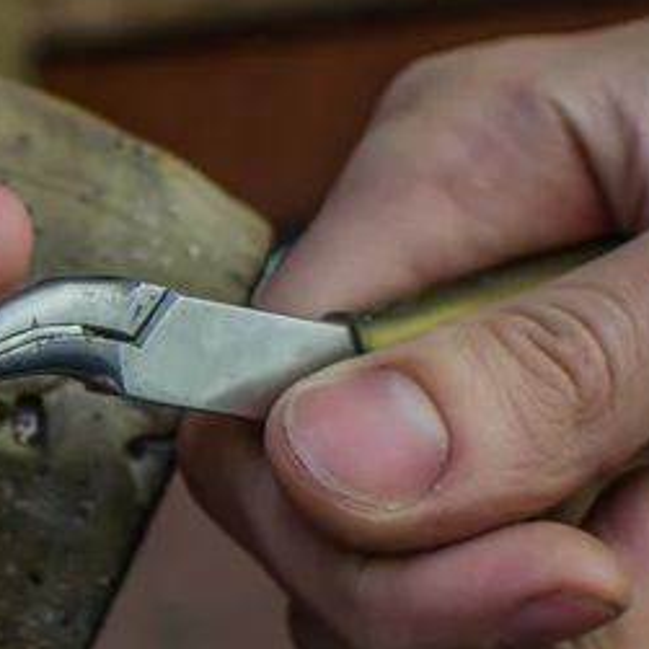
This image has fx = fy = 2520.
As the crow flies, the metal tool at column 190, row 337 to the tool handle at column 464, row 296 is 35 mm.
